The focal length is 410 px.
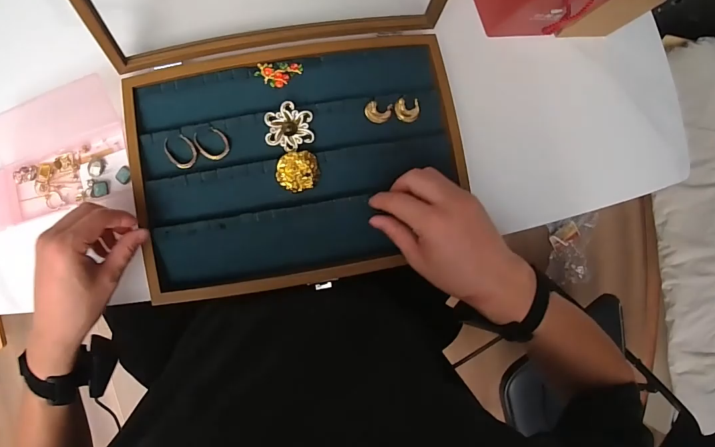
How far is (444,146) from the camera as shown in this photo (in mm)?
441

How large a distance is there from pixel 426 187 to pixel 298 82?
17.5 cm

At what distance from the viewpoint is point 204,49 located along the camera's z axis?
1.224 feet

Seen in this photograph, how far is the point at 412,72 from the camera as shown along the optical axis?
1.423 ft

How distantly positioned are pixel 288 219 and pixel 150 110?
0.187m

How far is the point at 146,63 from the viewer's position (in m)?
0.358

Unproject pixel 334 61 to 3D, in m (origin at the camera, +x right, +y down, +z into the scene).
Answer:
(-0.021, -0.174, 0.421)

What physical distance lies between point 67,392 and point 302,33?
43.2 cm

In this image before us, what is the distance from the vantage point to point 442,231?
338 mm

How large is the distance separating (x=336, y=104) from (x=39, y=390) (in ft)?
1.357

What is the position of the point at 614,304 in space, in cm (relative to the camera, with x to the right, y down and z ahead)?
(65.2, 20.5, 86.3)

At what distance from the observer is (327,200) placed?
416 millimetres

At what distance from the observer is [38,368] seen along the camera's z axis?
0.864 feet

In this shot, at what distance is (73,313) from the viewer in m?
0.271

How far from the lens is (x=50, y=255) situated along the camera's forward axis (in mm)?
260

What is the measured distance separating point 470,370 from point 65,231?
3.559ft

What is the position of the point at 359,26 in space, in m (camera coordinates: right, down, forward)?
(0.009, -0.212, 0.411)

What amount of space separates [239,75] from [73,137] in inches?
8.13
